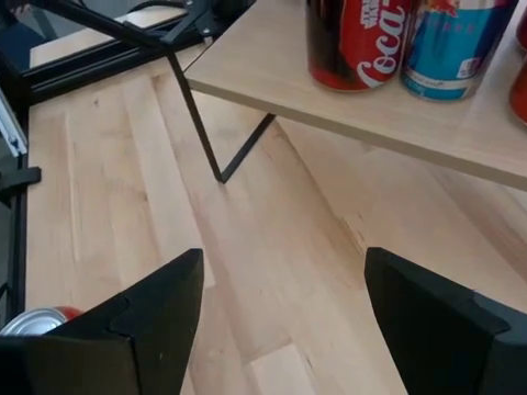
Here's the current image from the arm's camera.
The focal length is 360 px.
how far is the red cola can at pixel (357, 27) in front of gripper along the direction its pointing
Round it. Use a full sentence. Moving straight along its axis, the tool tip reaches the level of the red cola can at pixel (357, 27) after 6 inches.
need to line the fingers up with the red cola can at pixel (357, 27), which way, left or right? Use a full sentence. In this image, the red cola can at pixel (357, 27) sits on the gripper's right.
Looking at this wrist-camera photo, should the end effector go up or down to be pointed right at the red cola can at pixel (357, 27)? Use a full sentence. Going by the hand-eye camera, the hand must shift toward the red cola can at pixel (357, 27) up.
